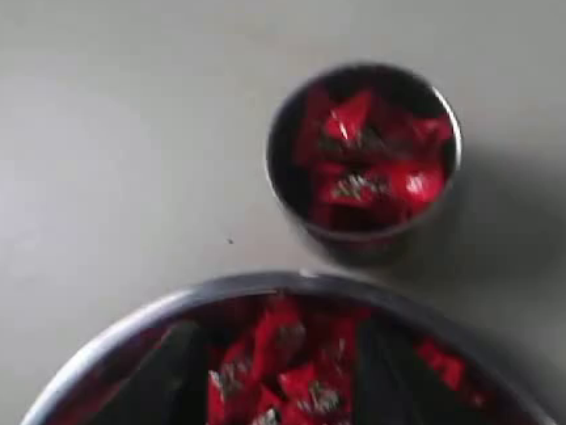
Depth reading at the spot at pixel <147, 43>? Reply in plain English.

The camera's distance to the spot at pixel <147, 43> comes out to 33.8 cm.

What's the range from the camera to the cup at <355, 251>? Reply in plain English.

The z-distance from the camera to the cup at <355, 251> is 22.6 cm.

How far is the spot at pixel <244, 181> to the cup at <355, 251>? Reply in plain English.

distance from the spot at pixel <244, 181> to the cup at <355, 251> is roughly 9.5 cm

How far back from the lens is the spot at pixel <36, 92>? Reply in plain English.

The scene depth at the spot at pixel <36, 92> is 34.6 cm.

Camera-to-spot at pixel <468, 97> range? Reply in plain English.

The range from the camera to the spot at pixel <468, 97> is 29.2 cm.

